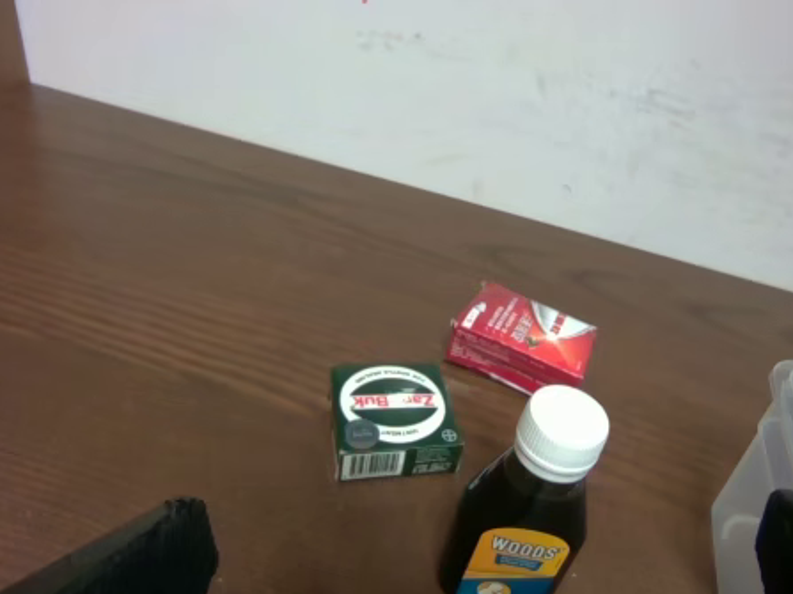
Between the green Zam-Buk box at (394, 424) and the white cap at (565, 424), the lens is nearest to the white cap.
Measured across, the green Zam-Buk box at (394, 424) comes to 6 cm.
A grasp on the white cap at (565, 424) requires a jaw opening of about 3 cm.
